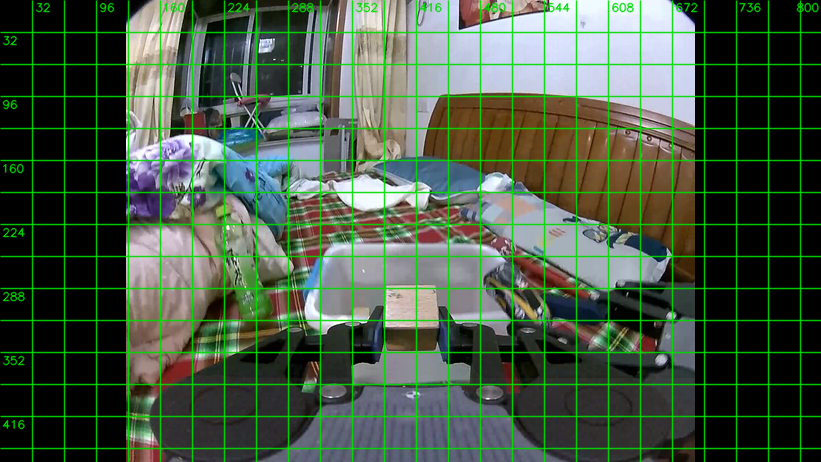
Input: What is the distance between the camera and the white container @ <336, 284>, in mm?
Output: 380 mm.
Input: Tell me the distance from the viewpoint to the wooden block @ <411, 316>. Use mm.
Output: 128 mm.
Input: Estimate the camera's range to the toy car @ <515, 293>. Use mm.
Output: 170 mm.
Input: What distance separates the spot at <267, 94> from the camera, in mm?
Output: 1947 mm.
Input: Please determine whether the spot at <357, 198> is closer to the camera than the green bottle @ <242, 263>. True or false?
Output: False.
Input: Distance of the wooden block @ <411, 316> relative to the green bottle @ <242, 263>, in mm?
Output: 379 mm.
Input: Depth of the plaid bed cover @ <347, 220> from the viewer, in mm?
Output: 864 mm.
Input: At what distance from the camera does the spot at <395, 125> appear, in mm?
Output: 2030 mm.
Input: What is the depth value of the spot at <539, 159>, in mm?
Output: 991 mm.
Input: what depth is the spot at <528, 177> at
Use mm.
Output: 1055 mm.
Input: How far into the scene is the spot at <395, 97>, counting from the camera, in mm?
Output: 1921 mm.
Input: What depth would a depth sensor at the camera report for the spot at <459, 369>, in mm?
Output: 327 mm.
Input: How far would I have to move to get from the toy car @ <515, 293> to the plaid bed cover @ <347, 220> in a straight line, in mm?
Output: 762 mm.
